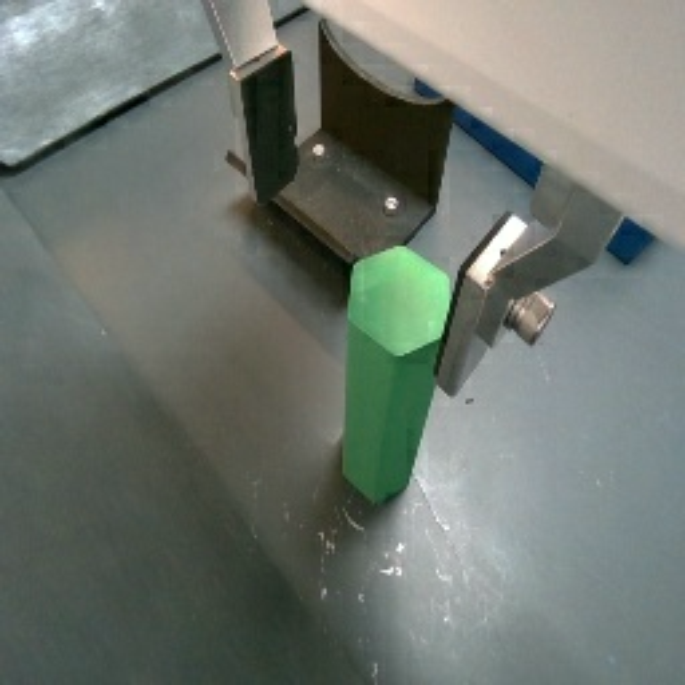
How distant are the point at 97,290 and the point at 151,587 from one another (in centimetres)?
19.0

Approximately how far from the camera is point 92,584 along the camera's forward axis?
0.146 metres

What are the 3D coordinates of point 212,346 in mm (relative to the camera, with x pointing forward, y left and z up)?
(266, 77, -2)

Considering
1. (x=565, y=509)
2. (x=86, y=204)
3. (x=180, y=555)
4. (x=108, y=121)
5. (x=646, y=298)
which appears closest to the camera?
(x=180, y=555)

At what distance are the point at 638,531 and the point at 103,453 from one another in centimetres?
26.5

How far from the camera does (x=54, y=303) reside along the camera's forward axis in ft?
0.811

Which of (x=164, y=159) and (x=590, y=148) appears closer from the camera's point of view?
(x=590, y=148)

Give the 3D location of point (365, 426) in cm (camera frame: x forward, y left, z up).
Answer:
(18.0, -1.3, -2.7)

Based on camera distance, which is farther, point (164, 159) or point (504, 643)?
point (164, 159)

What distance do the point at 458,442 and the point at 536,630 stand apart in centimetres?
7.6

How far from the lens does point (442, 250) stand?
12.07 inches

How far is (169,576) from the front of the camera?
161 mm

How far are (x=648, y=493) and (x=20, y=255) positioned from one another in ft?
1.276

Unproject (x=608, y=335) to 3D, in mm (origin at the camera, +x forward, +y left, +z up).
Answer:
(270, -179, 3)

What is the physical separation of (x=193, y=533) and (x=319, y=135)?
270 mm

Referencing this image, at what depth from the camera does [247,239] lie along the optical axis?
1.019ft

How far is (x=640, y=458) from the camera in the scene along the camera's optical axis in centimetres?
23.1

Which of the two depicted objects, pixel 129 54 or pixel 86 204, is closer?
pixel 86 204

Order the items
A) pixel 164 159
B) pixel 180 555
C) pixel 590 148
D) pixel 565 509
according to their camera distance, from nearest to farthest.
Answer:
pixel 590 148
pixel 180 555
pixel 565 509
pixel 164 159

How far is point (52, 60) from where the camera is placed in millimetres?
356

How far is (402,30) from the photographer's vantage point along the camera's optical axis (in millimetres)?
78

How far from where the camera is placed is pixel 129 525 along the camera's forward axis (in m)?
0.168
